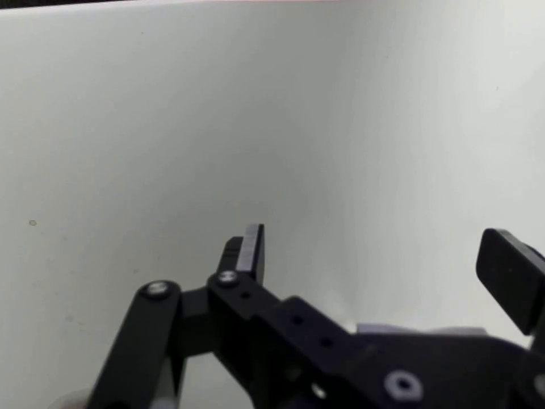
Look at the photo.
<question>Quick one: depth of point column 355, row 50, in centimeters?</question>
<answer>Measured from the camera, point column 355, row 50 is 27.5 cm away.</answer>
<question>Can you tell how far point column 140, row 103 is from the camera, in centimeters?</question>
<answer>The camera is separated from point column 140, row 103 by 25.8 cm.</answer>
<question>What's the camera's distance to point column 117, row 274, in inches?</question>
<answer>Relative to the camera, point column 117, row 274 sits at a depth of 11.9 in.</answer>
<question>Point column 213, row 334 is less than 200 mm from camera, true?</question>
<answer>yes</answer>
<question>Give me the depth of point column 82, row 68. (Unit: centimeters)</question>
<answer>The camera is separated from point column 82, row 68 by 24.3 cm.</answer>
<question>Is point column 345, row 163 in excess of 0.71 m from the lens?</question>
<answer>no</answer>
